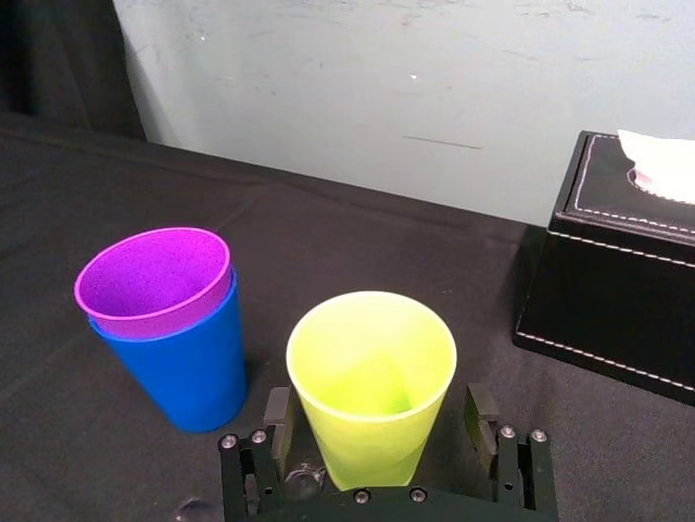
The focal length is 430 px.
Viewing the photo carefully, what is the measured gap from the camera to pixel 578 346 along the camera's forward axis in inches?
9.67

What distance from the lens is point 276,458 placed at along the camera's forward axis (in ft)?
0.482

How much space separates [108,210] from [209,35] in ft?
1.564

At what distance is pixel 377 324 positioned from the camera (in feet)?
0.629

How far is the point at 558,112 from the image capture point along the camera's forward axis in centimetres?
54.6

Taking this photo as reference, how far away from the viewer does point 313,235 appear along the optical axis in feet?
1.221

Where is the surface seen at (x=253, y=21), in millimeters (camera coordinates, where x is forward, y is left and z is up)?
(684, 158, 398)

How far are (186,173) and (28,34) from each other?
1.589 ft

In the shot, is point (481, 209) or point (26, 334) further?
point (481, 209)

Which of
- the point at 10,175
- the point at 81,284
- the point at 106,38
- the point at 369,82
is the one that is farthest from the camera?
the point at 106,38

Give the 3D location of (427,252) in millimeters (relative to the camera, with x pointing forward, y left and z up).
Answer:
(348, -61, 12)

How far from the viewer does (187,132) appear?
0.907m

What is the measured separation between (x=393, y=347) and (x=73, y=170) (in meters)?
0.477

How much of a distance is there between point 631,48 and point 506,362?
0.432 meters

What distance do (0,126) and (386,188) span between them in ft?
1.926

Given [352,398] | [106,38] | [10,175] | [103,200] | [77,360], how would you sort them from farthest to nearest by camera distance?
[106,38] > [10,175] > [103,200] > [77,360] > [352,398]

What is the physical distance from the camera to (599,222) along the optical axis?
0.665 ft

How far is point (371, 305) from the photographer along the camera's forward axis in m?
0.187

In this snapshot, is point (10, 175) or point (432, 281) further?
point (10, 175)

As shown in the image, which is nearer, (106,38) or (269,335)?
(269,335)

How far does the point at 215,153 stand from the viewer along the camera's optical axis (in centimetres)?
90.0

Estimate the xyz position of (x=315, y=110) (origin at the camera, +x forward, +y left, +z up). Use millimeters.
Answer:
(721, 61, 266)

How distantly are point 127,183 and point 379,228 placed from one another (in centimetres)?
28.8
